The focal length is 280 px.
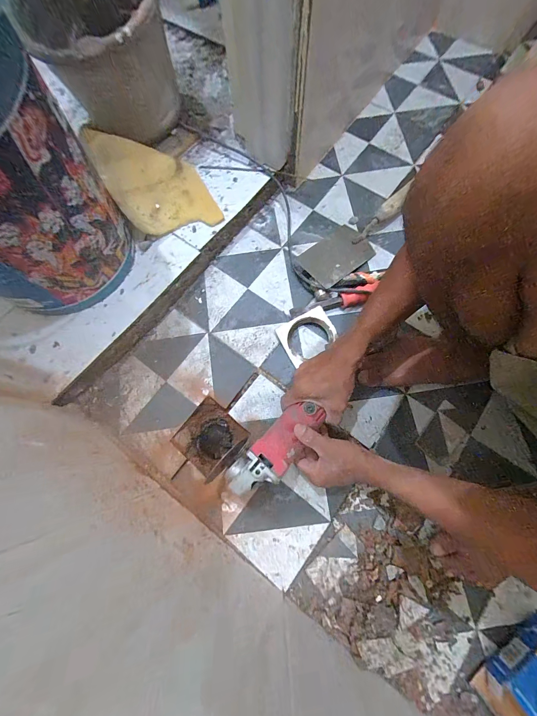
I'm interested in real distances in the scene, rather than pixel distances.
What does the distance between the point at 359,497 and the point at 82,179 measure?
642mm

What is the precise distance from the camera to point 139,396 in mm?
524

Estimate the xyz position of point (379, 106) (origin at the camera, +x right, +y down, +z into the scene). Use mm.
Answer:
(301, -680, 740)

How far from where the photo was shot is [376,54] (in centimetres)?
67.4

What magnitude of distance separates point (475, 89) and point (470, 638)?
1.194m

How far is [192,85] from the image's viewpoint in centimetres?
69.9

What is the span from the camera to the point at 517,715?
375 millimetres

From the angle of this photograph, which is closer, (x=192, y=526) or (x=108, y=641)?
(x=108, y=641)

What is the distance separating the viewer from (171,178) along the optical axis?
1.841 feet

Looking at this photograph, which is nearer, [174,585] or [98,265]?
[174,585]

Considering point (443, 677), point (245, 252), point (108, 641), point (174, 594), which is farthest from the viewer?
point (245, 252)

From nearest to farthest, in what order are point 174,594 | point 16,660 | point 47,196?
1. point 16,660
2. point 174,594
3. point 47,196

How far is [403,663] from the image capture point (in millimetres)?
388

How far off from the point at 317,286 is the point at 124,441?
0.465 m

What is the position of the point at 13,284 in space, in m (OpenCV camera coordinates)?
(-0.372, -0.107, 0.404)

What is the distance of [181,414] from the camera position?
0.516 metres

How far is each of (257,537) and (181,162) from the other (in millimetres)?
748

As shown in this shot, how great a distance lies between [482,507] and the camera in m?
0.307

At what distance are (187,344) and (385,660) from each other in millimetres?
576

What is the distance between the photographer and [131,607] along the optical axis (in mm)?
229

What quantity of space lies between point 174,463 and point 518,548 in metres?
0.469

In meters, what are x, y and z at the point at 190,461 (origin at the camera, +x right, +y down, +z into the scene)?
(-0.139, 0.185, 0.497)

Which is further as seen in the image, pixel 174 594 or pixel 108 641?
pixel 174 594
